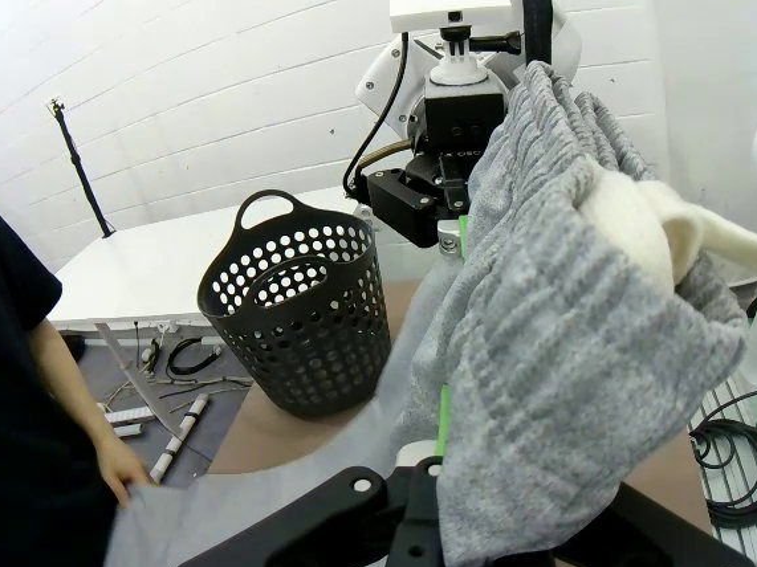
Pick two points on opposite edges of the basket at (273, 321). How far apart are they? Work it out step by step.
Actual size ≈ 24.7 cm
Edges: (265, 392), (336, 212)
Apparent size = sqrt((336 - 265)^2 + (392 - 212)^2) = 193 px
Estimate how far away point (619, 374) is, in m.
0.062
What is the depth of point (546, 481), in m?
0.069
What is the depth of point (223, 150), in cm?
184.6
